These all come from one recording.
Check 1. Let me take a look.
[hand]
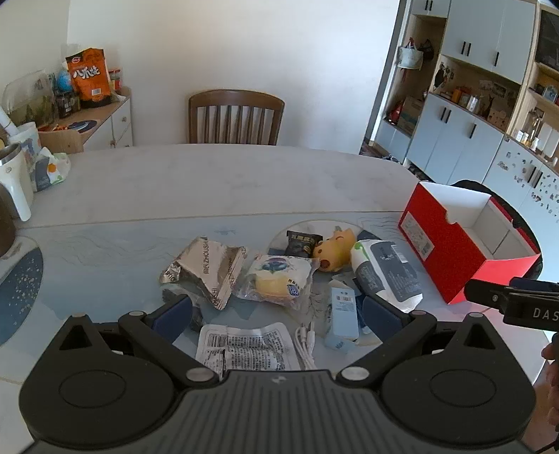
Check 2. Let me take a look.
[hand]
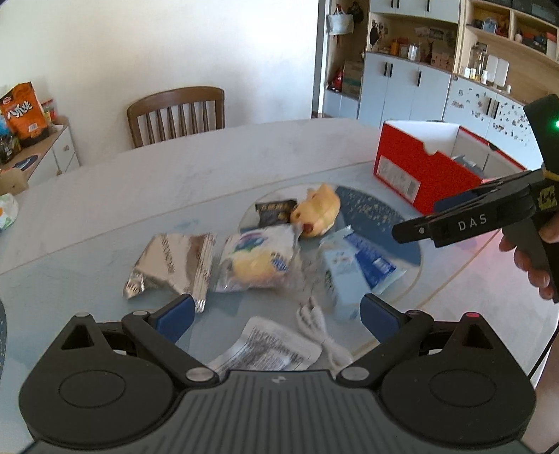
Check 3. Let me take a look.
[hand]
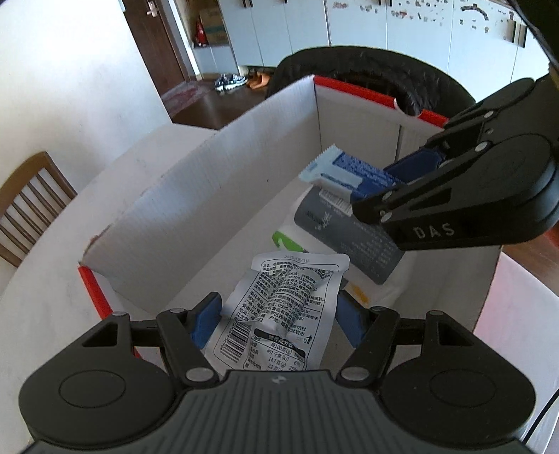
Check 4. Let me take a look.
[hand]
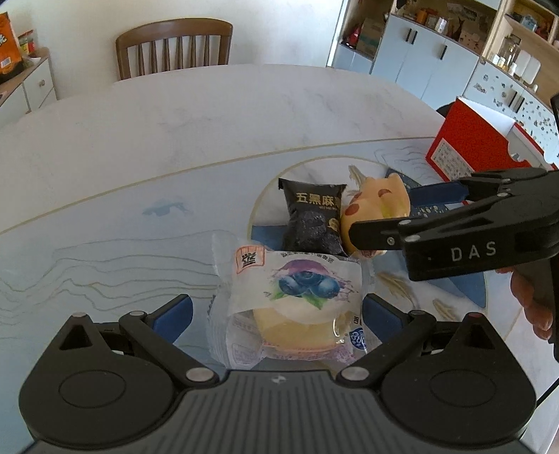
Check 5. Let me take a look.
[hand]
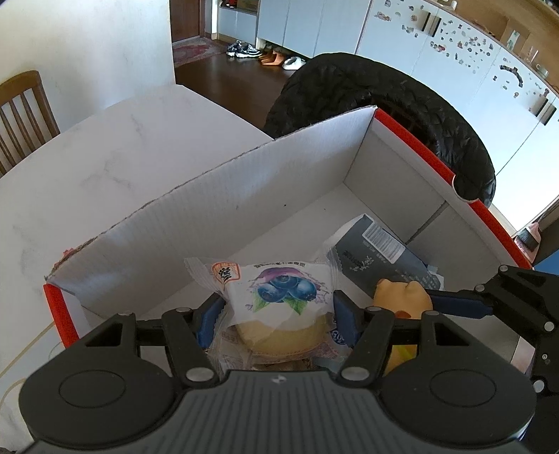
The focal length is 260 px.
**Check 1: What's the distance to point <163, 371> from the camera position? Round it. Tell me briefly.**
Point <163, 371> sits 6 cm from the camera.

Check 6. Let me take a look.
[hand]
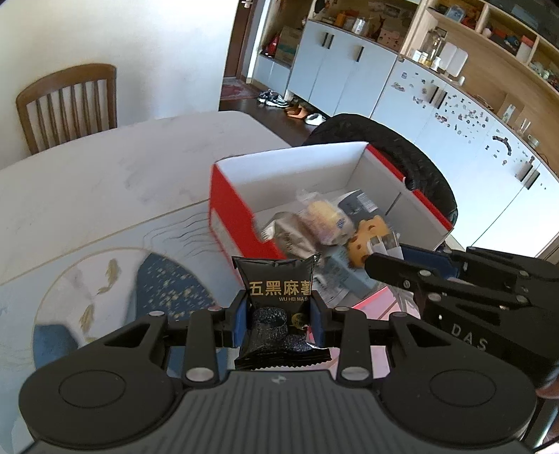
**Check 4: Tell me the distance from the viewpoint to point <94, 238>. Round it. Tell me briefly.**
The depth at point <94, 238> is 18 cm.

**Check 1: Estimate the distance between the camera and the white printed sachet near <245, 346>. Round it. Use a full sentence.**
The distance between the lens and the white printed sachet near <245, 346> is 27 cm.

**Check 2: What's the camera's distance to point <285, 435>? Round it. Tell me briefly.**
Point <285, 435> sits 4 cm from the camera.

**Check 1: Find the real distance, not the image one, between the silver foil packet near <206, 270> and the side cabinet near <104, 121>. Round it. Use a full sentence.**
As the crow flies, the silver foil packet near <206, 270> to the side cabinet near <104, 121> is 78 cm.

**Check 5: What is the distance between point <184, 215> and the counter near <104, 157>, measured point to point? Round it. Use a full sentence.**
The 3D distance between point <184, 215> and the counter near <104, 157> comes to 23 cm.

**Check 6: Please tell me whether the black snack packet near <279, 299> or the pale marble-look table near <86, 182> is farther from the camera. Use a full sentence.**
When the black snack packet near <279, 299> and the pale marble-look table near <86, 182> are compared by camera distance, the farther is the pale marble-look table.

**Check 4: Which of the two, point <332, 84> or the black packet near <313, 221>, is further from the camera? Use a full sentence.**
Of point <332, 84> and the black packet near <313, 221>, the one with the larger depth is point <332, 84>.

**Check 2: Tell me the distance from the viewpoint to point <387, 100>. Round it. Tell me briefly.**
The camera is separated from point <387, 100> by 222 cm.

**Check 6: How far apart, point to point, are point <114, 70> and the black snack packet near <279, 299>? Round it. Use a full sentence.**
Going straight from point <114, 70> to the black snack packet near <279, 299> covers 111 cm.

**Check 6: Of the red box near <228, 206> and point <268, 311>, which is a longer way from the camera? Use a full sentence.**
For the red box near <228, 206> versus point <268, 311>, the deeper object is the red box near <228, 206>.

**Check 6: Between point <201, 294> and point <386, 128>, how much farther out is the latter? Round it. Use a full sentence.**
Along the optical axis, point <386, 128> is offset behind point <201, 294> by 41 cm.

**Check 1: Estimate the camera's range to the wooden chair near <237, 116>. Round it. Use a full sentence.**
Seen from the camera, the wooden chair near <237, 116> lies at a depth of 122 cm.

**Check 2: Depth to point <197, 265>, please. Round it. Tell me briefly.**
The camera sees point <197, 265> at a depth of 26 cm.

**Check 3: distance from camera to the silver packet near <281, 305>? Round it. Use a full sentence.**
The silver packet near <281, 305> is at a depth of 13 cm.

